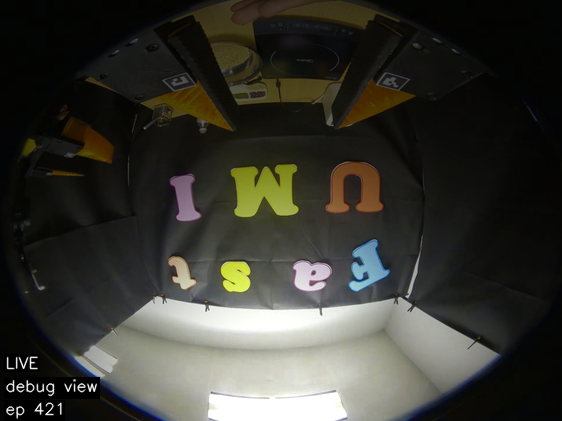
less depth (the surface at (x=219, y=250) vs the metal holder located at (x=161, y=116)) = The metal holder located at (x=161, y=116)
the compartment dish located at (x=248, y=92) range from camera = 611 millimeters
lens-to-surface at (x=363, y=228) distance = 936 millimeters
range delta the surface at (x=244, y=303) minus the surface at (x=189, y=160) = 177 millimeters
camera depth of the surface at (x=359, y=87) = 77 millimeters
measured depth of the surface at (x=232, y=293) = 1038 millimeters
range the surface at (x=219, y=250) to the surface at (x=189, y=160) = 585 millimeters
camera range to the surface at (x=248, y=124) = 853 millimeters
